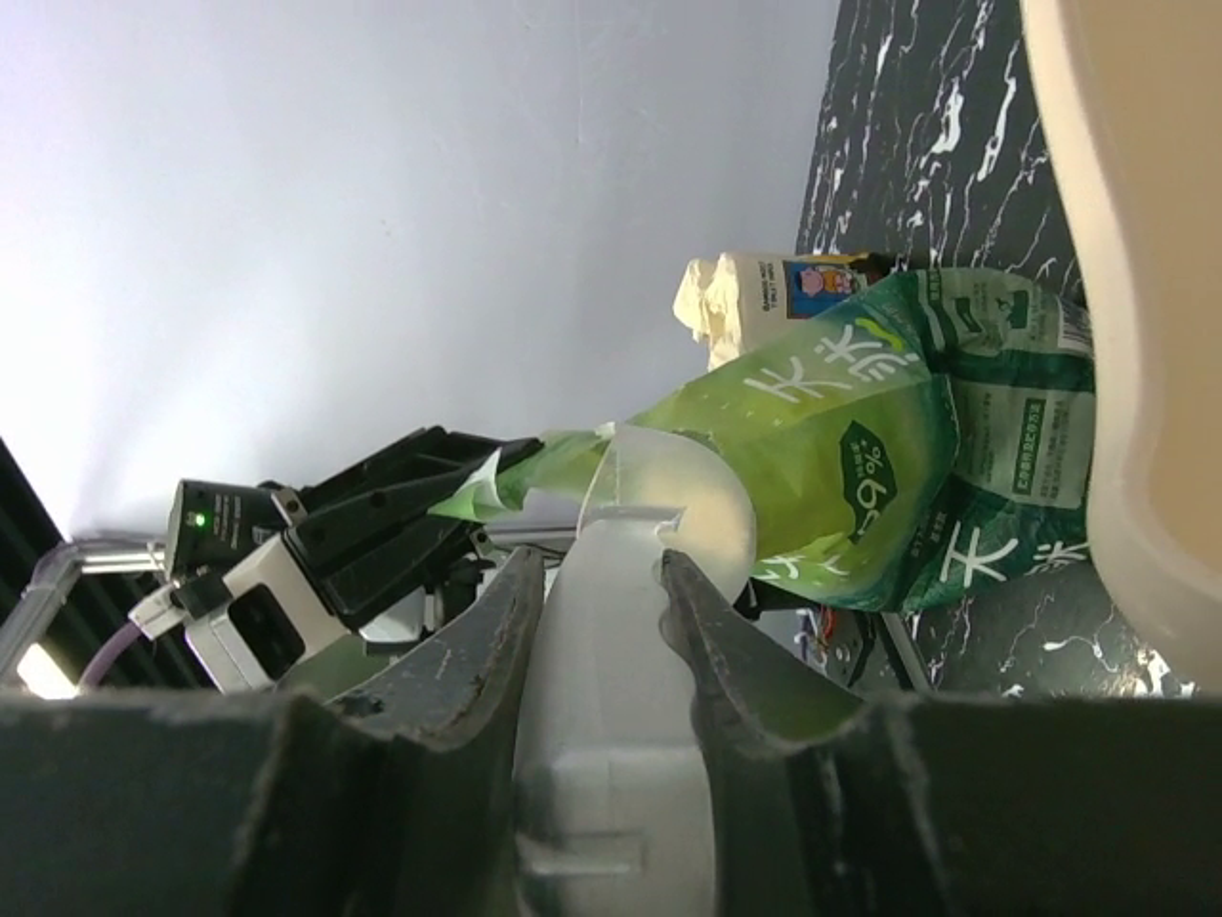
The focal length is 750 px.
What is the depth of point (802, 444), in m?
0.264
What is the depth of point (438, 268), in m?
0.780
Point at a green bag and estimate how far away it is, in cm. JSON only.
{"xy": [905, 438], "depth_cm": 28.0}
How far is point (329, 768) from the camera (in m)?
0.041
